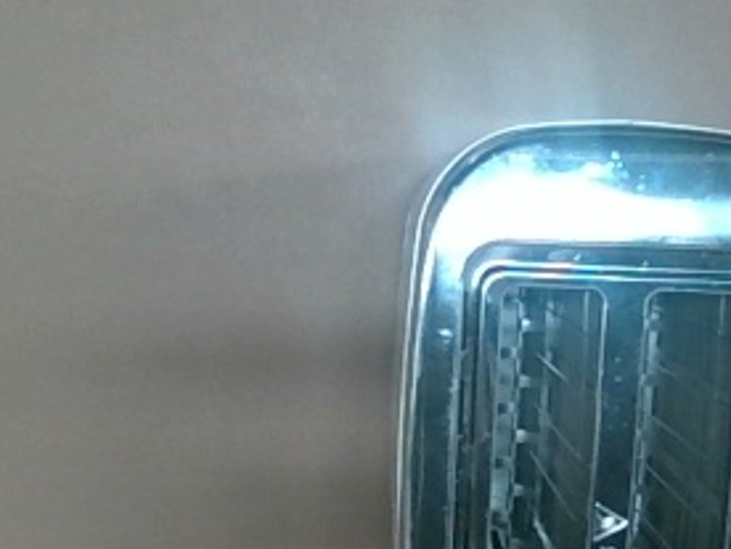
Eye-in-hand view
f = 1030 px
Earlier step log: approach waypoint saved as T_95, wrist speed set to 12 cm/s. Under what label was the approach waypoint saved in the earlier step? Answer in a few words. T_95
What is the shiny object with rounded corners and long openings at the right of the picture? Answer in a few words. A metal toaster
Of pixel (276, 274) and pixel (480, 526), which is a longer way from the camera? Pixel (276, 274).
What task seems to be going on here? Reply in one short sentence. The camera is looking down at a kitchen appliance, perhaps to put something in or take something out, but no action is visible yet.
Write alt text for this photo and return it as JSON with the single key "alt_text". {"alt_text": "Top-down view of part of a shiny metal toaster with two visible slots on a plain greyish surface."}
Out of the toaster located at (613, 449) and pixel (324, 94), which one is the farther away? Pixel (324, 94).
